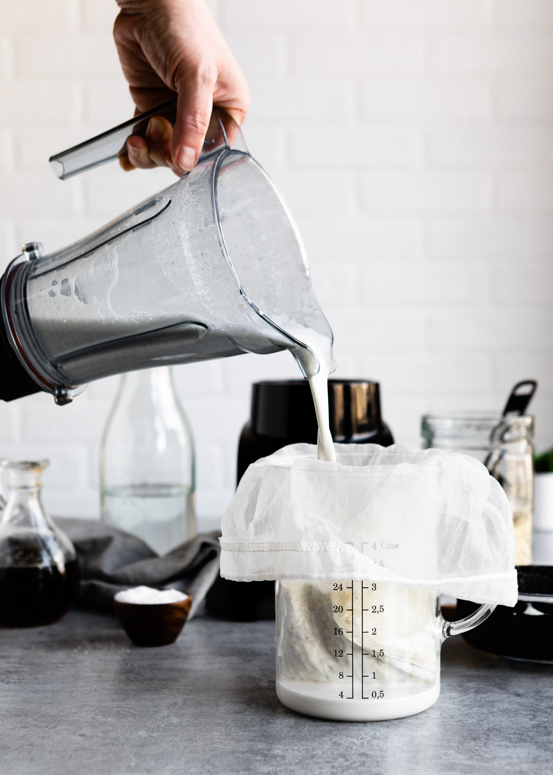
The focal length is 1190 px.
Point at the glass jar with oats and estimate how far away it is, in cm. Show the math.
Pixel: (495, 456)
Edges: (459, 413), (531, 562)
Size in the image = √((531 - 459)² + (562 - 413)²) = 165 px
Physical size ≈ 14.5 cm
Depth = focal length · physical size / size in the image = 1190 · 14.5 / 165 = 104.6 cm
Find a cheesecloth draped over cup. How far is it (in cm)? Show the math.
Pixel: (373, 521)
Edges: (227, 509), (513, 532)
Size in the image = √((513 - 227)² + (532 - 509)²) = 287 px
Physical size ≈ 17.8 cm
Depth = focal length · physical size / size in the image = 1190 · 17.8 / 287 = 73.8 cm
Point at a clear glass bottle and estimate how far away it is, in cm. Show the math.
Pixel: (148, 462)
Edges: (143, 371), (157, 552)
Size in the image = √((157 - 143)² + (552 - 371)²) = 182 px
Physical size ≈ 17.6 cm
Depth = focal length · physical size / size in the image = 1190 · 17.6 / 182 = 115.1 cm
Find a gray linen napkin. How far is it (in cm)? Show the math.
Pixel: (138, 563)
Edges: (77, 556), (217, 571)
Size in the image = √((217 - 77)² + (571 - 556)²) = 141 px
Physical size ≈ 11.7 cm
Depth = focal length · physical size / size in the image = 1190 · 11.7 / 141 = 98.7 cm
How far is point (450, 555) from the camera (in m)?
0.742
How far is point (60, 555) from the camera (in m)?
0.928
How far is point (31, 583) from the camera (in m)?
0.915
